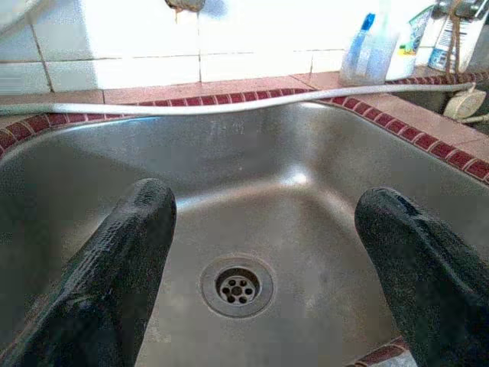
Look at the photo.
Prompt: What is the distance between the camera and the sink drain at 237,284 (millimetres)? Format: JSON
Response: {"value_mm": 347}

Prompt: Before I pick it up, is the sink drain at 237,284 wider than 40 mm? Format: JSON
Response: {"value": true}

